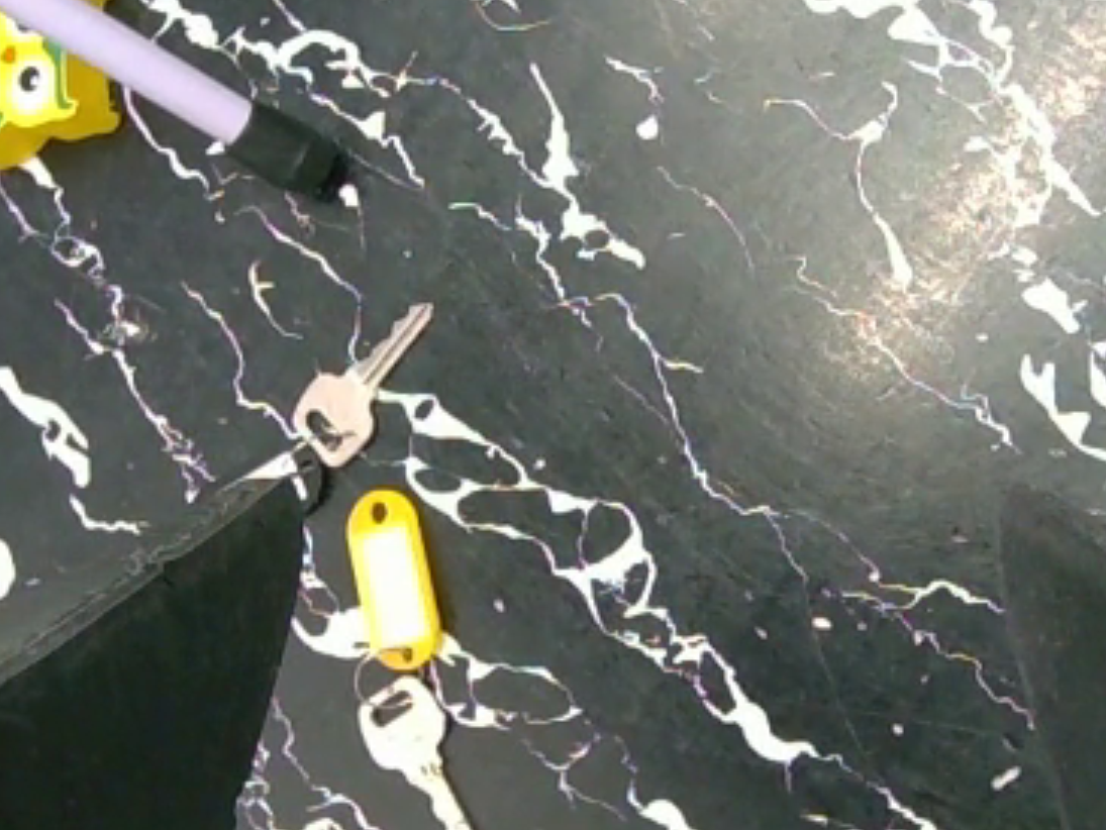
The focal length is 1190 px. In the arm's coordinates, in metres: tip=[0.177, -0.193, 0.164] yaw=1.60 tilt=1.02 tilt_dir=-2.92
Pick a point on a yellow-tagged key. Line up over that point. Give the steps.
Yellow-tagged key: at (386, 537)
Going straight down, the gripper lands at: (834, 509)
Offset right in the picture ~ -0.122 m
Offset up in the picture ~ -0.008 m
Picture right, in the arm's axes = (cos(yaw), sin(yaw)) = (cos(1.60), sin(1.60)) = (-0.029, 1.000)
Picture up, in the arm's axes = (-sin(yaw), cos(yaw)) = (-1.000, -0.029)
Move = offset right * picture right + offset up * picture up = -0.122 * (-0.029, 1.000) + (-0.008) * (-1.000, -0.029) = (0.012, -0.122) m
New position = tip + move = (0.177, -0.193) + (0.012, -0.122) = (0.189, -0.315) m
Length of the move = sqrt(0.012**2 + (-0.122)**2) = 0.123 m
Already lined up (within 0.02 m)? 0.123 >= 0.02, so no
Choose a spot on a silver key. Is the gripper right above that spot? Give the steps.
Silver key: at (404, 722)
Going straight down, the gripper lands at: (834, 509)
Offset right in the picture ~ -0.118 m
Offset up in the picture ~ -0.058 m
Picture right, in the arm's axes = (cos(yaw), sin(yaw)) = (cos(1.60), sin(1.60)) = (-0.029, 1.000)
Picture up, in the arm's axes = (-sin(yaw), cos(yaw)) = (-1.000, -0.029)
Move = offset right * picture right + offset up * picture up = -0.118 * (-0.029, 1.000) + (-0.058) * (-1.000, -0.029) = (0.061, -0.116) m
New position = tip + move = (0.177, -0.193) + (0.061, -0.116) = (0.238, -0.309) m
Length of the move = sqrt(0.061**2 + (-0.116)**2) = 0.131 m
Lined up (within 0.02 m)? 0.131 >= 0.02, so no
